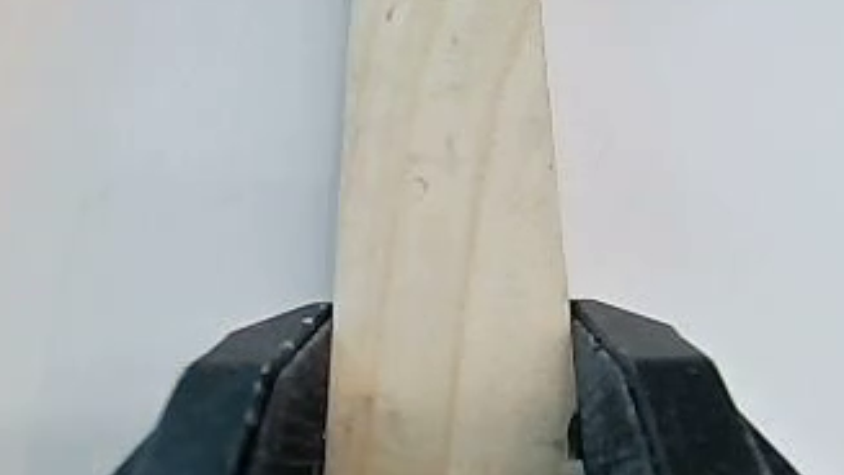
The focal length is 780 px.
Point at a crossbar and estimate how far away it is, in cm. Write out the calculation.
Pixel: (447, 120)
Opposite edges: (339, 222), (561, 222)
Size in the image = 561 - 339 = 222 px
True size ≈ 2.8 cm
Depth = focal length · true size / size in the image = 780 · 2.8 / 222 = 9.8 cm
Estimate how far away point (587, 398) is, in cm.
8.5
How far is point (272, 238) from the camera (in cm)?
11.9
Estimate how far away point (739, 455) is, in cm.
6.3
